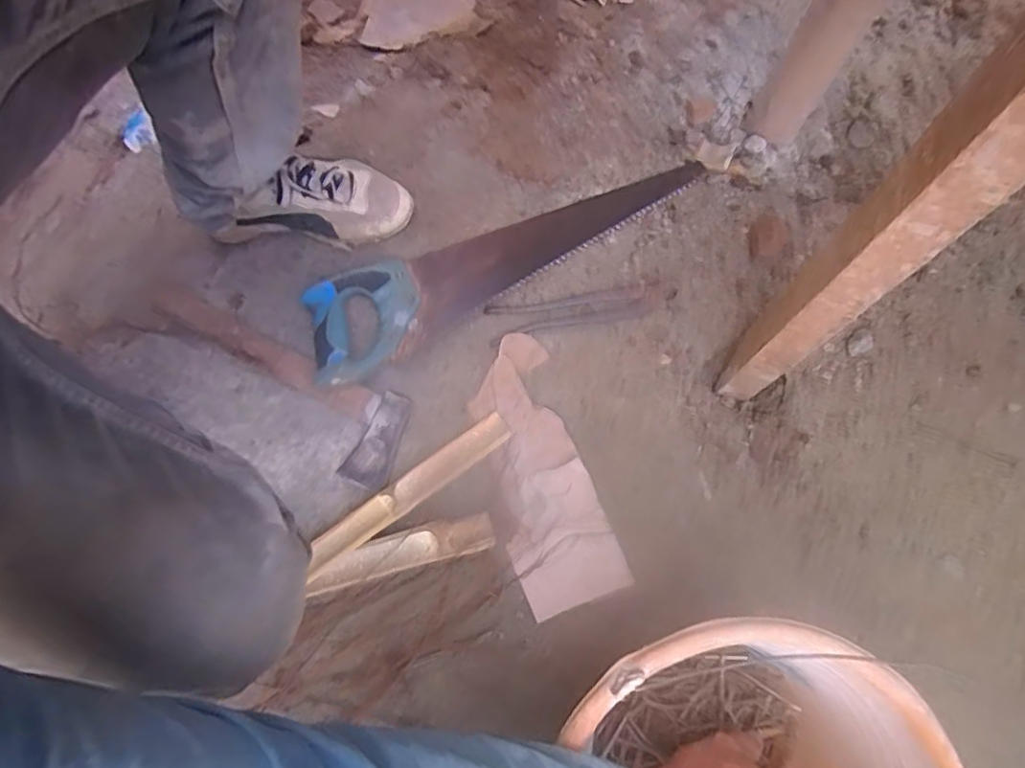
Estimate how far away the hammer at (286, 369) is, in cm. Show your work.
Edge pixels: (152, 305), (406, 430)
Actual size parallel to the image plane ≈ 30.2 cm
Apparent size = √((406 − 152)² + (430 − 305)²) = 283 px
Focal length ≈ 590 px
Depth = focal length × actual size / apparent size = 590 × 30.2 / 283 = 63.0 cm
